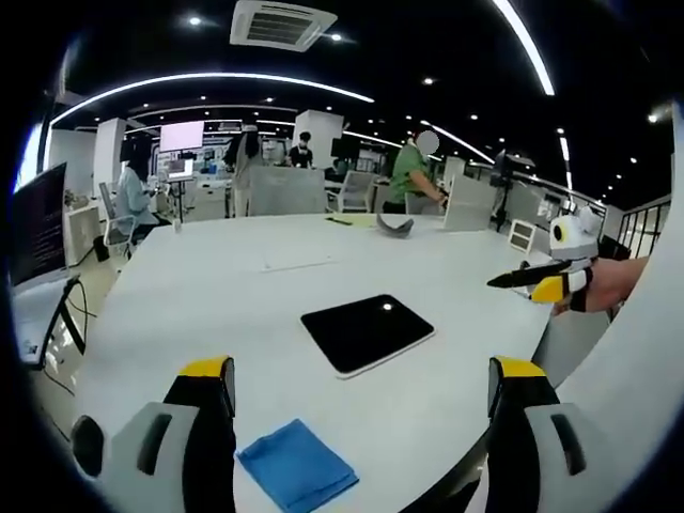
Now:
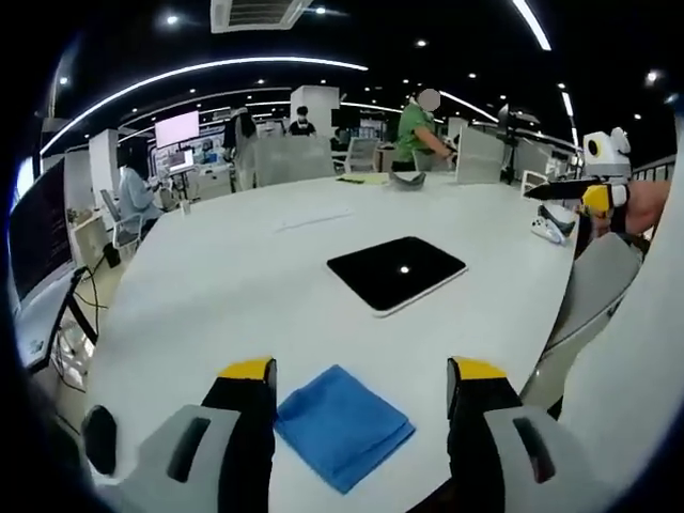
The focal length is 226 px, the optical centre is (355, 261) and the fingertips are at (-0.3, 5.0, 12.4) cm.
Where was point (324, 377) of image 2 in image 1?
[286, 429]
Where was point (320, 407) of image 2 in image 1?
[281, 452]
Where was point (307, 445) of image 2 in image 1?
[268, 480]
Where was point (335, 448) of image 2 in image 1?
[290, 486]
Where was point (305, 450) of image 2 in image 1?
[266, 484]
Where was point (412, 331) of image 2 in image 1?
[369, 395]
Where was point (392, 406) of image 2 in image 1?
[342, 459]
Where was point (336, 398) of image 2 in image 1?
[295, 447]
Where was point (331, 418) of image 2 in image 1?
[290, 462]
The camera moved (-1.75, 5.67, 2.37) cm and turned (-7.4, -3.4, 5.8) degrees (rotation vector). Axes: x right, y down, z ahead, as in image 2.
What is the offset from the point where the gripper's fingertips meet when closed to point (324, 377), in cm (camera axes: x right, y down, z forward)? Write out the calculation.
Match in image 1: (286, 429)
Lens distortion: too large to triangulate
Depth by eye: about 19.8 cm
Right of the camera: about -3.0 cm
Down from the camera: about 11.3 cm
From the fingertips = (right, down, depth) - fingertips = (-3.0, 11.3, 19.8) - (-0.3, 5.0, 12.4) = (-2.7, 6.3, 7.4) cm
If I closed now, would that point be between the fingertips? no
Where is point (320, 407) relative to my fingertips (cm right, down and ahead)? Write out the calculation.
Match in image 1: (281, 452)
Lens distortion: too large to triangulate
Depth by eye: about 17.3 cm
Right of the camera: about -3.2 cm
Down from the camera: about 13.3 cm
From the fingertips = (right, down, depth) - fingertips = (-3.2, 13.3, 17.3) - (-0.3, 5.0, 12.4) = (-2.9, 8.3, 4.9) cm
If I closed now, would that point be between the fingertips? no
